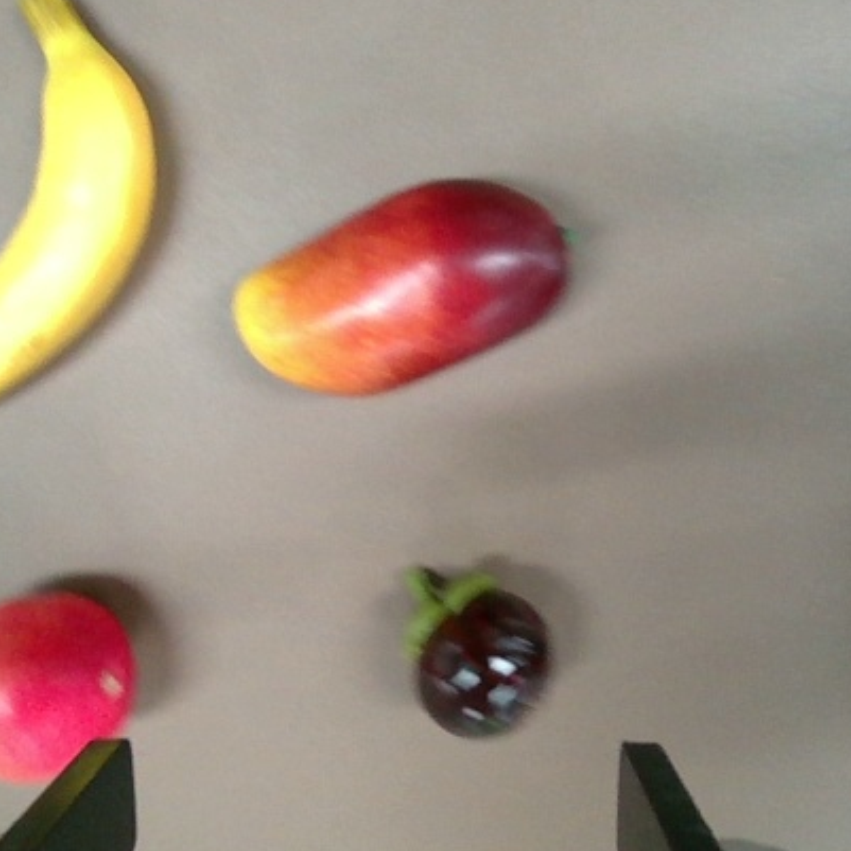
[request] Turning the photo upside down by flipping it top to bottom, on which side would the pinkish-red round fruit seen at (35, 686) appear, right or left?
[reply] left
[request] If this photo were printed on clear film and viewed from the back, would the pinkish-red round fruit seen at (35, 686) be on the right or left of the small dark fruit seen at (480, 663)?
[reply] right
